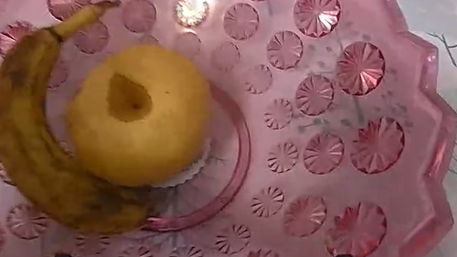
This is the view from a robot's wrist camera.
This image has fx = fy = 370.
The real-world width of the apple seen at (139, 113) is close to 2.6 in.
